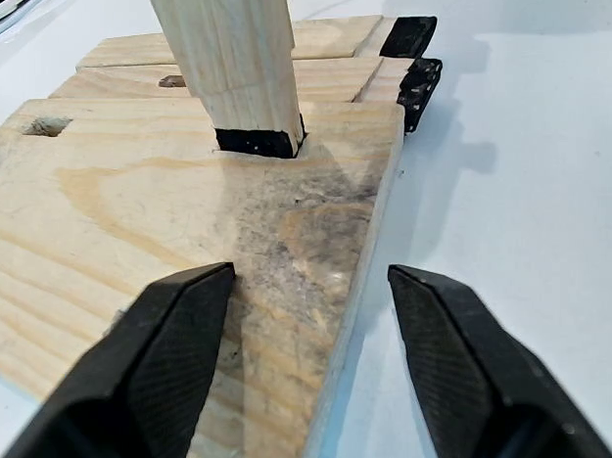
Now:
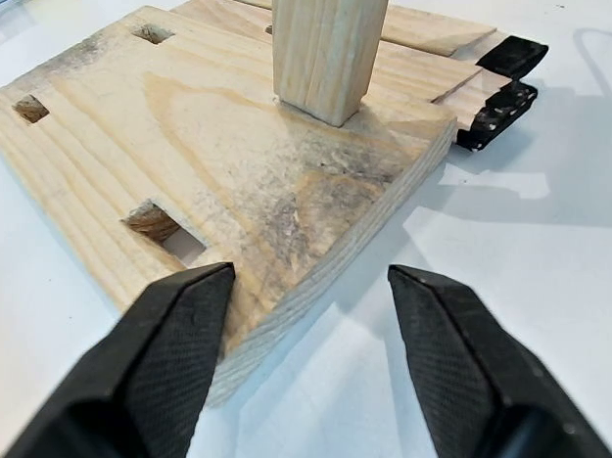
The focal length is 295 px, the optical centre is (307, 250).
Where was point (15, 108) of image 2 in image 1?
out of view
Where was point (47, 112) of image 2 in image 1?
out of view
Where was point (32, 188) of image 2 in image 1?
out of view
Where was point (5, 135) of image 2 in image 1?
out of view
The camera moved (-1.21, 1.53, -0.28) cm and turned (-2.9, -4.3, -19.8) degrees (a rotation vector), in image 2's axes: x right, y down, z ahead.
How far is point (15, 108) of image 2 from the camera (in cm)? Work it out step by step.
In image 1: out of view, so can't triangulate
Depth by eye ≈ 16.9 cm
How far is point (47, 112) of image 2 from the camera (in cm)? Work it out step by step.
In image 1: out of view, so can't triangulate
Depth by eye ≈ 16.2 cm
